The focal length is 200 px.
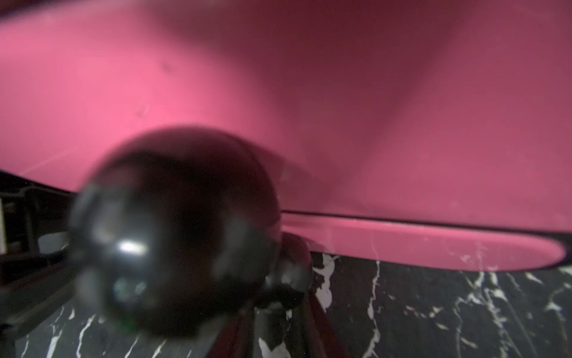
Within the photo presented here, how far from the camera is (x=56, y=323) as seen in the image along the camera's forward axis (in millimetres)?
131

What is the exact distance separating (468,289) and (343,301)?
0.190 feet

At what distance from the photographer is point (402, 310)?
9.6 centimetres

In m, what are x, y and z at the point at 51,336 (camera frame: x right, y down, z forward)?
(-0.145, 0.092, 0.127)

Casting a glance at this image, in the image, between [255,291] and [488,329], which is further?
[488,329]

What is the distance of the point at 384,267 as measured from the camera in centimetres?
10.5

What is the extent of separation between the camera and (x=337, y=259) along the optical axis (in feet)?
0.367

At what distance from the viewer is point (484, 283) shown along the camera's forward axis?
94 mm

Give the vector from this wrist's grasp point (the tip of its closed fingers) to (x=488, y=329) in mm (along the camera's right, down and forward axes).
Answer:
(91, 9, -8)

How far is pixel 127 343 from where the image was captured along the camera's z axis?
4.57 inches

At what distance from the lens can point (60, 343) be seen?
0.125 m

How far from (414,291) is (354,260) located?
0.030 meters

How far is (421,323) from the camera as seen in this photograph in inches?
3.64

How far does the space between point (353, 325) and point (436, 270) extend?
0.049 metres

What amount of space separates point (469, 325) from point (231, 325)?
104 millimetres

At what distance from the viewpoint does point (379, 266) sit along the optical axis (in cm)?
10.6

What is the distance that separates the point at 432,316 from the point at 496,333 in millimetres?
23

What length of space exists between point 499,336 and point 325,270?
75 millimetres

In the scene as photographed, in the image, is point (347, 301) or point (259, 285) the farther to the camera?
point (347, 301)

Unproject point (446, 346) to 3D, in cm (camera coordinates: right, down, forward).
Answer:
(7.4, 6.7, 8.7)

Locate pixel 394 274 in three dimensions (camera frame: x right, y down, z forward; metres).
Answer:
(0.060, 0.044, 0.103)

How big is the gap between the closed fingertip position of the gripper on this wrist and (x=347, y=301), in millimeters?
37
